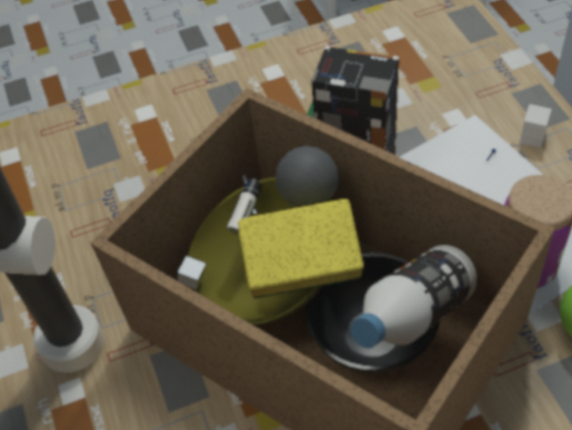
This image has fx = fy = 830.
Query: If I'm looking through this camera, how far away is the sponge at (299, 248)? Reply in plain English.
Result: The camera is separated from the sponge at (299, 248) by 81.9 cm.
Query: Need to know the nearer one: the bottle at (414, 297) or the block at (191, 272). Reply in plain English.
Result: Looking at the bottle at (414, 297) and the block at (191, 272), the camera sits closer to the bottle.
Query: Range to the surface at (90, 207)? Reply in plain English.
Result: From the viewpoint of this photo, the surface at (90, 207) is 108.8 cm away.
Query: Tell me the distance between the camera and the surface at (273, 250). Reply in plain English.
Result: Relative to the camera, the surface at (273, 250) sits at a depth of 82.0 cm.
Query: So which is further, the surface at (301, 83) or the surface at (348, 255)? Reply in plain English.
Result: Measured from the camera, the farther of the surface at (301, 83) and the surface at (348, 255) is the surface at (301, 83).
